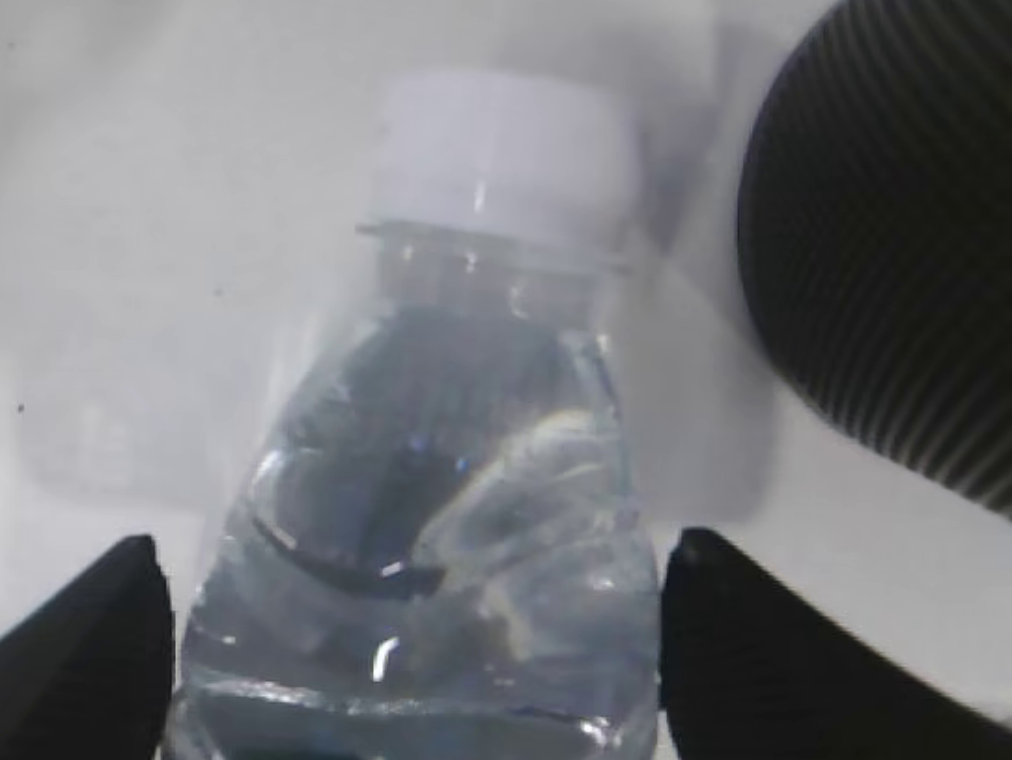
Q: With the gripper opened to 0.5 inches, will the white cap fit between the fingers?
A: no
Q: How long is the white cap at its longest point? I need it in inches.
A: 1.6 inches
